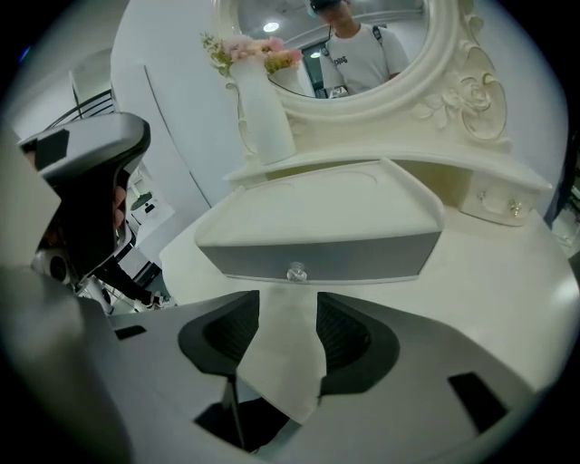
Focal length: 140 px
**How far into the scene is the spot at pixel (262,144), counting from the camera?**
26.9 cm or so.

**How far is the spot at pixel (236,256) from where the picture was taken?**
That's 14.1 cm.

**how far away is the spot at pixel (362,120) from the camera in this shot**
The depth is 20.9 cm.

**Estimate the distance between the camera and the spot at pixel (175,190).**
It's about 76.7 cm away.

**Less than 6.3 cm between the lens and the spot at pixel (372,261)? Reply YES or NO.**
NO

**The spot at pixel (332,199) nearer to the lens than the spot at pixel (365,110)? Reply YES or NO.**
YES

